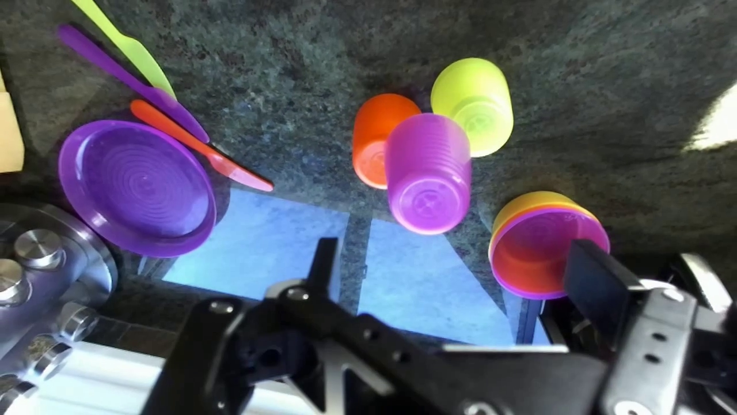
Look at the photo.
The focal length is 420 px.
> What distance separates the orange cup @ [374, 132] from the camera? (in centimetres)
I'd say 37 centimetres.
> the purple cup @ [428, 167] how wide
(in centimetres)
6 centimetres wide.
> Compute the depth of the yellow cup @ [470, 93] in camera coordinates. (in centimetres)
It's about 35 centimetres away.
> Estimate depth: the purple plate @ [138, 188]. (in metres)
I'd say 0.51 metres.
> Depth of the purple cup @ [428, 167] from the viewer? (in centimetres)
Somewhere near 29 centimetres.
